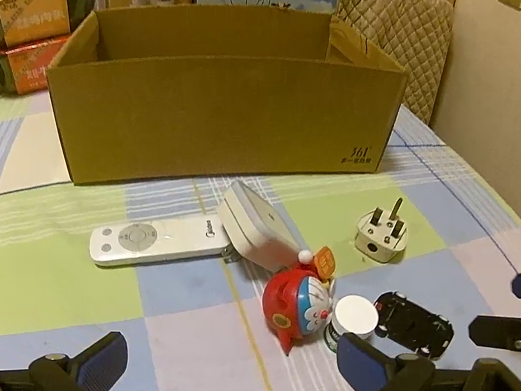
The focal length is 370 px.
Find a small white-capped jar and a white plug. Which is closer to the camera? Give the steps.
Small white-capped jar: at (355, 323), depth ≈ 22.7 cm
White plug: at (381, 237), depth ≈ 30.0 cm
Compare the depths: 22.7 < 30.0
Closer to the camera: small white-capped jar
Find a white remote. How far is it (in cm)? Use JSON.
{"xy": [157, 241], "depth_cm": 28.9}
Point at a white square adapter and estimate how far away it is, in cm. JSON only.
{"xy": [253, 226], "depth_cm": 24.9}
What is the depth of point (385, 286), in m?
0.289
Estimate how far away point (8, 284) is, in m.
0.263
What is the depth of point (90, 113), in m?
0.290
